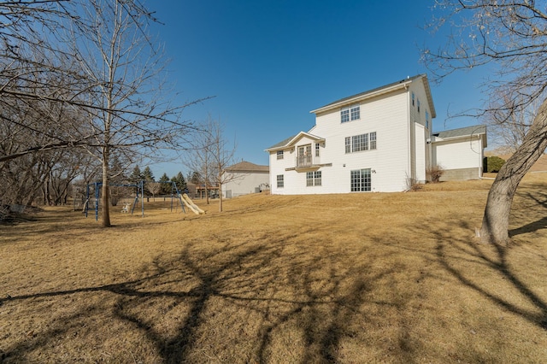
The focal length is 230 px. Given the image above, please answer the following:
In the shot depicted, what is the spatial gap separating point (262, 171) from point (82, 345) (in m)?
44.8

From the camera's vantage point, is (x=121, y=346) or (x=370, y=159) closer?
(x=121, y=346)

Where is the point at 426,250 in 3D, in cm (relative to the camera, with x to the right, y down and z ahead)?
(381, 171, 559)

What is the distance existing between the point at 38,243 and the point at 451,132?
28831mm

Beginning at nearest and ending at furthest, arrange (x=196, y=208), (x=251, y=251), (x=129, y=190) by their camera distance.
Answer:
(x=251, y=251)
(x=196, y=208)
(x=129, y=190)

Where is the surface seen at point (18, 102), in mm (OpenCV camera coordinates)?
(-4066, -1274, 3594)

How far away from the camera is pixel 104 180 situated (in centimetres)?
975

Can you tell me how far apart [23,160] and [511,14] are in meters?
19.5

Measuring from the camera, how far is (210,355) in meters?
2.37

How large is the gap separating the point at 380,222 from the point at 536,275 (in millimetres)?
5487

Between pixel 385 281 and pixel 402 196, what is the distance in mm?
12139

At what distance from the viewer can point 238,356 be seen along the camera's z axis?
2.35 m

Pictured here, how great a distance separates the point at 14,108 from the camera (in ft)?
8.68

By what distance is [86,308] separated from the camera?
10.5 ft

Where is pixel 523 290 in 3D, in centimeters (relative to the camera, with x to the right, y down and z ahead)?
(391, 170, 353)

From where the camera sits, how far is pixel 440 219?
30.1 ft

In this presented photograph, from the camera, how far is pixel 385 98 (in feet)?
60.3

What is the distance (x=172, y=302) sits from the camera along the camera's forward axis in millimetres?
3424

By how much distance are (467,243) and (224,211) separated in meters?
14.0

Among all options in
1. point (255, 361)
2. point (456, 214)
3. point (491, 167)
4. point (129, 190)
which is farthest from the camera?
point (129, 190)

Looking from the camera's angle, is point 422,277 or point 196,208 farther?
point 196,208

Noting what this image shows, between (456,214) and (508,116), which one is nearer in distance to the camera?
(508,116)

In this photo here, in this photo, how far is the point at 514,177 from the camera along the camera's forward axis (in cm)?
536
